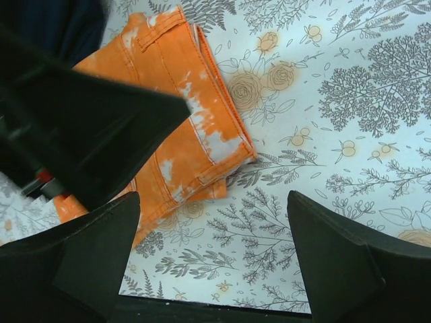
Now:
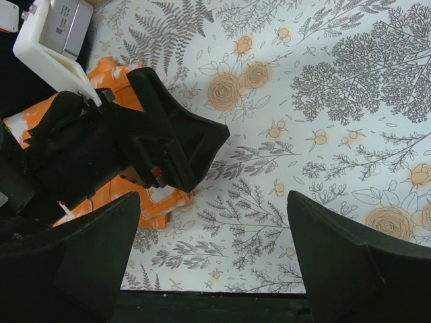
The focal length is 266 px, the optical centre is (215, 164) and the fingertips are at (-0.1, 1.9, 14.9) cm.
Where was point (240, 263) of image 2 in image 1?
[251, 277]
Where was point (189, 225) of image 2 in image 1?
[198, 233]
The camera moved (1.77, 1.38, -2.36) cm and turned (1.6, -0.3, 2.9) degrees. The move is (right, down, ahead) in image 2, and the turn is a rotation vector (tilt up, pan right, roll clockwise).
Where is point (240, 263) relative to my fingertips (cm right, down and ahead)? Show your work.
Match in image 1: (251, 277)
Lens distortion: small
Without the rotation = (251, 277) rotated by (-1.6, 0.3, -2.9) degrees = (259, 284)
Shift in y = 284 − 263 = 21 px
Pixels from centre = 284 − 164 = 120 px
Depth = (focal length × move down − pixels from centre × move ahead) / shift = (266 × 1.38 − 120 × (-2.36)) / 21 = (367.08 − (-283.2)) / 21 = 650.28 / 21 = 31.0 cm
Right of the camera = (x − centre x) × depth / focal length = (240 − 215) × 31.0 / 266 = 2.9 cm
Down from the camera = (y − centre y) × depth / focal length = (263 − 164) × 31.0 / 266 = 11.5 cm
From the fingertips = (right, down, depth) − fingertips = (2.9, 11.5, 31.0) − (-0.1, 1.9, 14.9) = (3.0, 9.6, 16.1) cm
Between the fingers? no
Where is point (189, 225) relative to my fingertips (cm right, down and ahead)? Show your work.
Match in image 1: (198, 233)
Lens distortion: small
Without the rotation = (198, 233) rotated by (-1.6, 0.3, -2.9) degrees = (203, 242)
Shift in y = 242 − 225 = 17 px
Pixels from centre = 242 − 164 = 78 px
Depth = (focal length × move down − pixels from centre × move ahead) / shift = (266 × 1.38 − 78 × (-2.36)) / 17 = (367.08 − (-184.08)) / 17 = 551.16 / 17 = 32.4 cm
Right of the camera = (x − centre x) × depth / focal length = (189 − 215) × 32.4 / 266 = -3.2 cm
Down from the camera = (y − centre y) × depth / focal length = (225 − 164) × 32.4 / 266 = 7.4 cm
From the fingertips = (right, down, depth) − fingertips = (-3.2, 7.4, 32.4) − (-0.1, 1.9, 14.9) = (-3.1, 5.5, 17.5) cm
Between the fingers? no
